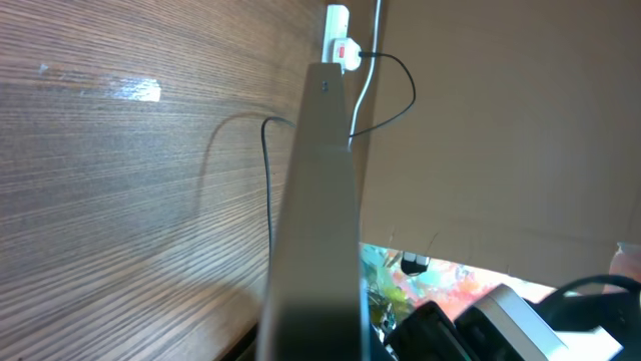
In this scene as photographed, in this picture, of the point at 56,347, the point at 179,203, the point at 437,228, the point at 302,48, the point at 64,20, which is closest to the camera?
the point at 64,20

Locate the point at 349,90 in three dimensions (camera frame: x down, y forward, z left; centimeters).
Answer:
(-20.1, 72.1, -6.2)

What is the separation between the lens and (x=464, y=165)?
897mm

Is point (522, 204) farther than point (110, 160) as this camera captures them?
Yes

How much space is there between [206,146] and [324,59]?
0.31m

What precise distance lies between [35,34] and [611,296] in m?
0.40

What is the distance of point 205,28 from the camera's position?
0.31 metres

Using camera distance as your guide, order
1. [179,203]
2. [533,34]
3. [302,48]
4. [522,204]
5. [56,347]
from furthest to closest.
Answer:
[522,204] → [533,34] → [302,48] → [179,203] → [56,347]

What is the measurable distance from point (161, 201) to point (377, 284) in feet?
8.18

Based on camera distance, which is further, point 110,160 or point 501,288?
point 110,160

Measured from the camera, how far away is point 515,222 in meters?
0.88

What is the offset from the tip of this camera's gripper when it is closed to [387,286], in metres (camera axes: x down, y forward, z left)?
(0.790, 2.456, -0.521)

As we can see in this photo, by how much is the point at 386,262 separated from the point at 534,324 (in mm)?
2469

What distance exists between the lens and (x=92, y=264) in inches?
9.82

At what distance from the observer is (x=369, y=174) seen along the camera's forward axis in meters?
1.00

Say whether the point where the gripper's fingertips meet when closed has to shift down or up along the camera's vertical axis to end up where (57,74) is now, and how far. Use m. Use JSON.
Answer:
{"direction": "up", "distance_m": 0.102}

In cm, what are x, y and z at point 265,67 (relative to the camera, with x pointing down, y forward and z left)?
(-14.6, 41.6, 7.1)

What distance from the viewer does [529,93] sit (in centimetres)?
81.1

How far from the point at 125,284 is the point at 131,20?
0.22 meters

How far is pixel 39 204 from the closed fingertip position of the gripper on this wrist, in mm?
216

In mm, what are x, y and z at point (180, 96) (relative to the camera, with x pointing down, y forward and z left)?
(-78, 299, 130)

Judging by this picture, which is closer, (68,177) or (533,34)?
(68,177)

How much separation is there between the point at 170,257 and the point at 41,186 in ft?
0.46

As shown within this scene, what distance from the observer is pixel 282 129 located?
19.13 inches

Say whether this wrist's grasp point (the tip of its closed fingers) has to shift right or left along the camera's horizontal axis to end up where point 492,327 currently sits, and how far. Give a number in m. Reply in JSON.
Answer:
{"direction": "right", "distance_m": 0.086}

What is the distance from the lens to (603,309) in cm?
20.6

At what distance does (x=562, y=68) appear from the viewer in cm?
77.7
